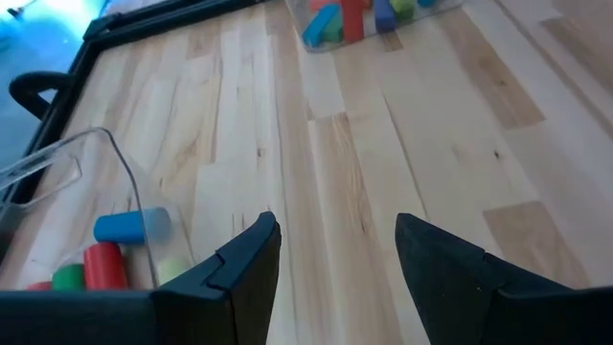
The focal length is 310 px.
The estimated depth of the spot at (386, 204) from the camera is 11 inches.
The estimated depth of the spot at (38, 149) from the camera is 16 inches.
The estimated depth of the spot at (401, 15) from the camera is 16 inches.
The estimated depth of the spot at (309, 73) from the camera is 16 inches.
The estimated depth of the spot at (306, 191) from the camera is 12 inches.
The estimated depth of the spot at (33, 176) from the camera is 16 inches.
